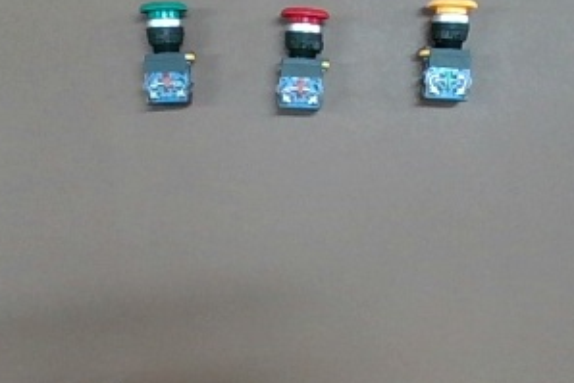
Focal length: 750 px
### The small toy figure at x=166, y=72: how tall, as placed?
~2.7cm

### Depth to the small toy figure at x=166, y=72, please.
~58.5cm

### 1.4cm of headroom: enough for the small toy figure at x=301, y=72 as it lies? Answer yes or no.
No

